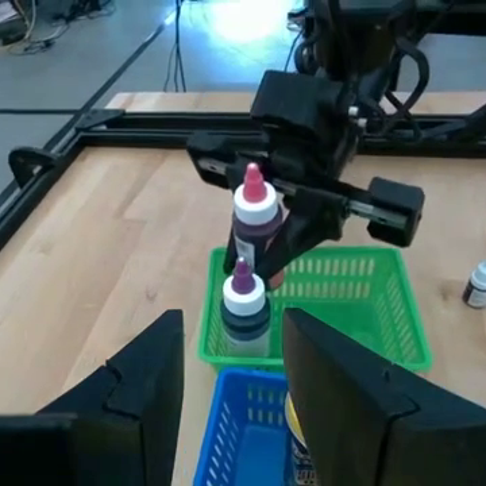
1. Suppose the white cap @ (485, 276) stays put and the bottle @ (245, 308) is blown toward it. Would the bottle @ (245, 308) drift to the right in the photo?
yes
2. Suppose the bottle @ (245, 308) gets towed away from the white cap @ (485, 276). Which side of the bottle @ (245, 308) is at the front, left or right?
left
3. Would the green basket @ (346, 284) be on the right or left hand side of a person facing the camera head-on?
left
